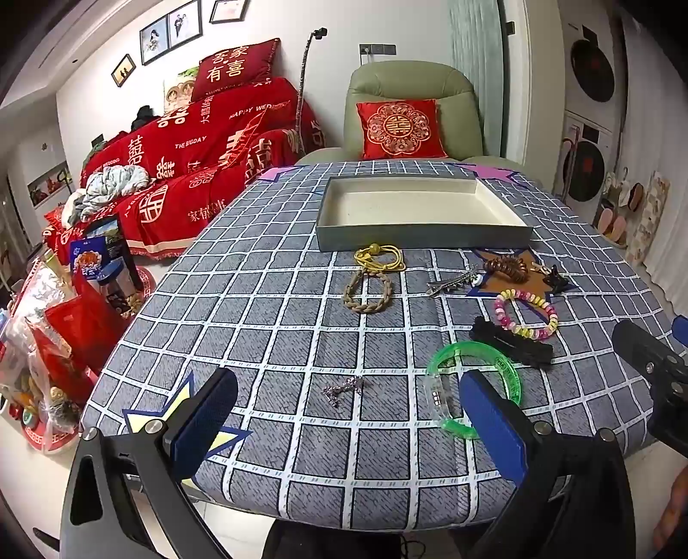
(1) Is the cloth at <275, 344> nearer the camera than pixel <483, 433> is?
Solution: no
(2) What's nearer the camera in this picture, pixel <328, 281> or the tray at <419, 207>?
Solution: pixel <328, 281>
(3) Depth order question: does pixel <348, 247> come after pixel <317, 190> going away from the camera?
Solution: no
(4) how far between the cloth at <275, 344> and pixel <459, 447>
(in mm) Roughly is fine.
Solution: roughly 168 millimetres
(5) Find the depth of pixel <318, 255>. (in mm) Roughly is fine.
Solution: roughly 321 millimetres
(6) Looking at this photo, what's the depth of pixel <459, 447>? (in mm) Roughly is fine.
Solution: roughly 144 millimetres
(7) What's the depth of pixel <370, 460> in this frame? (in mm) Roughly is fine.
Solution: roughly 145 millimetres
